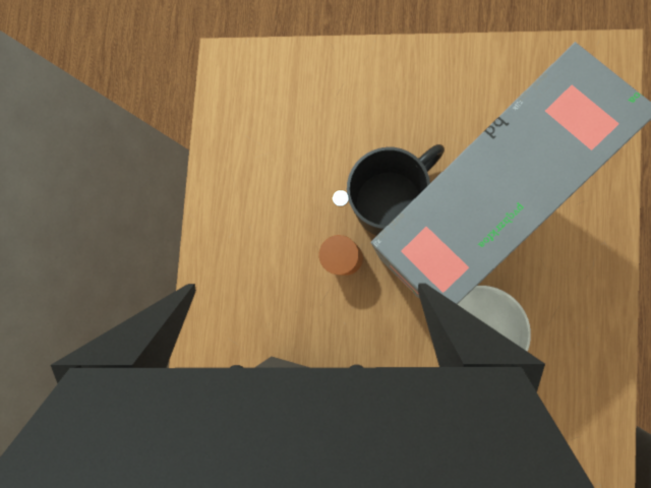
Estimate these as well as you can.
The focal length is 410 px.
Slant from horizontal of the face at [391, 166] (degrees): 90°
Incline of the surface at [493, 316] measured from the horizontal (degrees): 0°
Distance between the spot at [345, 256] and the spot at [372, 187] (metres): 0.12 meters
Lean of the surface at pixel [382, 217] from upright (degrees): 90°
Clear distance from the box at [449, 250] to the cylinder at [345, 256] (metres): 0.02 meters
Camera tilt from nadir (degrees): 10°
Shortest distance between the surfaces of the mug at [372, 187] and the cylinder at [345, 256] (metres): 0.02 meters
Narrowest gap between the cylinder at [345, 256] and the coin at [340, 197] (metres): 0.04 meters
